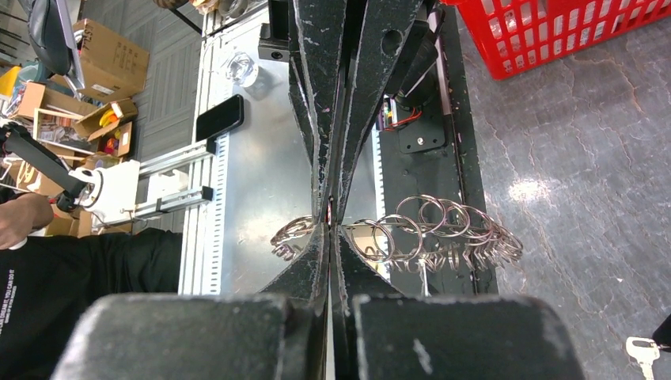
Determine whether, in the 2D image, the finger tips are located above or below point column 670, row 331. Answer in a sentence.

In the 2D image, the finger tips are above point column 670, row 331.

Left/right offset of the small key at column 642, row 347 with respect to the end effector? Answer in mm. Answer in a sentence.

The off-center distance of the small key at column 642, row 347 from the gripper centerline is 321 millimetres to the right.

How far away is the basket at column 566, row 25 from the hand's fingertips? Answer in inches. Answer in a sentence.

From the fingertips, the distance to the basket at column 566, row 25 comes to 16.0 inches.

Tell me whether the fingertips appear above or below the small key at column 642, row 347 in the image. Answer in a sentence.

The fingertips appear above the small key at column 642, row 347 in the image.

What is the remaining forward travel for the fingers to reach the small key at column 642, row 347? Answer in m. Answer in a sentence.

The gripper's remaining advance to be level with the small key at column 642, row 347 is 0.013 metres.

